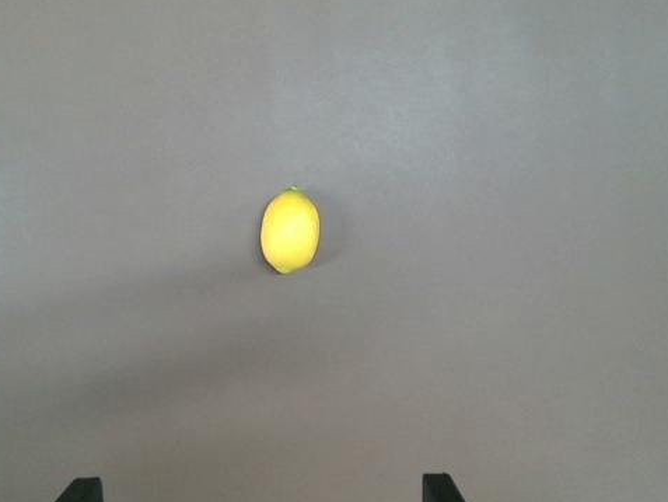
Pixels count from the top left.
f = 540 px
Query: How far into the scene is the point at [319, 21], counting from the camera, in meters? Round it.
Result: About 0.59 m.
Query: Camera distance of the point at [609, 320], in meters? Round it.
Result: About 0.65 m.
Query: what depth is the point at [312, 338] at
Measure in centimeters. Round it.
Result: About 63 cm.
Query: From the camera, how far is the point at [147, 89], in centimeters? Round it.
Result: About 59 cm.
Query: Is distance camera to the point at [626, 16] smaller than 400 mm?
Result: No.
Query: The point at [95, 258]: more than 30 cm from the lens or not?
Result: Yes.
